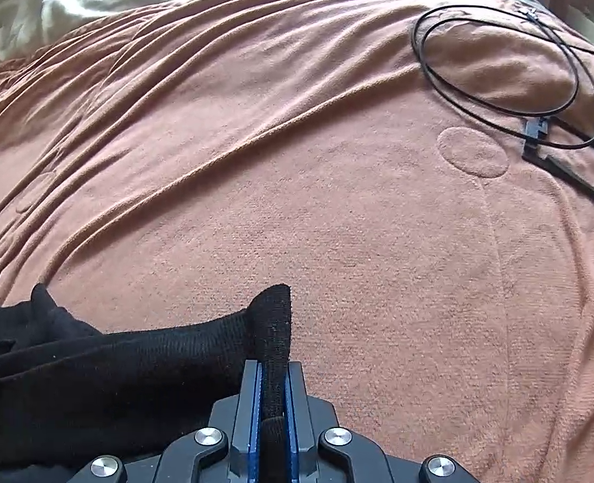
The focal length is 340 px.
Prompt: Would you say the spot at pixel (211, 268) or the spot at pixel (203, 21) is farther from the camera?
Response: The spot at pixel (203, 21) is the farther one.

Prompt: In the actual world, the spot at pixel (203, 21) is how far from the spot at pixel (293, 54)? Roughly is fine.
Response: Somewhere around 156 mm.

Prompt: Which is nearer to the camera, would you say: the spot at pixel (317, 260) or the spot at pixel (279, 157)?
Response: The spot at pixel (317, 260) is closer.

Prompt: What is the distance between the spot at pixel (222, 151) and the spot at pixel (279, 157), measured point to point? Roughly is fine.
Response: It comes to 43 mm.

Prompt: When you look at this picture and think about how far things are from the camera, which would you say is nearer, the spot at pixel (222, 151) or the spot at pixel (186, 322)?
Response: Pretty sure it's the spot at pixel (186, 322).

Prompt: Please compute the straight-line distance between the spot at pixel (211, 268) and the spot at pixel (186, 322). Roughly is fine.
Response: My estimate is 35 mm.

